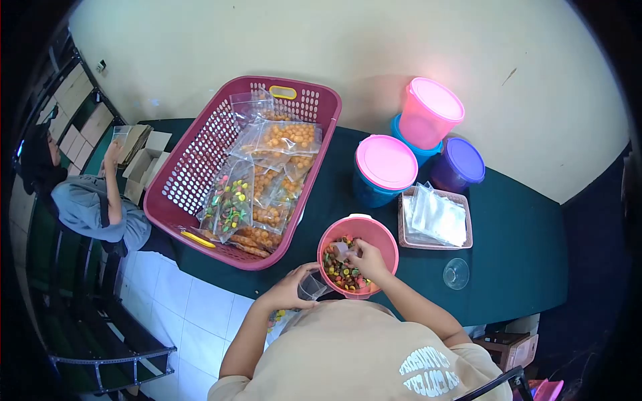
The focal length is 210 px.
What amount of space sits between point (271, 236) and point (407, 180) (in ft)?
1.491

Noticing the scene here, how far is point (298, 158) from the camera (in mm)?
642

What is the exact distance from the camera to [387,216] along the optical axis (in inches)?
30.24

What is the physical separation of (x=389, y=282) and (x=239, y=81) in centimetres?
76.2

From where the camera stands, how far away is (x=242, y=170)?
26.18 inches

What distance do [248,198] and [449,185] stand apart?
78.9 cm

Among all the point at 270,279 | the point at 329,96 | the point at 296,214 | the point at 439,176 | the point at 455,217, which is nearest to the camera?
the point at 296,214

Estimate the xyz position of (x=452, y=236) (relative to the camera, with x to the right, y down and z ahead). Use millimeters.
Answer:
(486, 127, 664)

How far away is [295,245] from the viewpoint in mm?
706

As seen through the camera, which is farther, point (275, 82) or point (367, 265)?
point (275, 82)

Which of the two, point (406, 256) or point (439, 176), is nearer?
point (406, 256)

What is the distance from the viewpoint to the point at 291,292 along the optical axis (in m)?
0.414

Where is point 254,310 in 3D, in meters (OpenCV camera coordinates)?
(-0.152, 0.231, 0.384)

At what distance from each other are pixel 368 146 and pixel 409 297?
45.9cm

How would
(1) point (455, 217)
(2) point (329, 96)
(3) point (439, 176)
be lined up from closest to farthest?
(2) point (329, 96), (1) point (455, 217), (3) point (439, 176)

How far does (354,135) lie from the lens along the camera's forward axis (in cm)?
82.0

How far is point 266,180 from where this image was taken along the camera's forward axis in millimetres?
661

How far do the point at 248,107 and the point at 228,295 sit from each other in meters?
1.280

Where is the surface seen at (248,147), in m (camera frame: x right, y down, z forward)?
(-0.250, -0.186, 0.628)

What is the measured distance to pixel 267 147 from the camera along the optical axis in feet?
2.028

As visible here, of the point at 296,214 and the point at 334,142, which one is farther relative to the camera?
the point at 334,142

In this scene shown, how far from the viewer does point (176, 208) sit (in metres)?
0.520

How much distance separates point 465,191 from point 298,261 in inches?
30.79
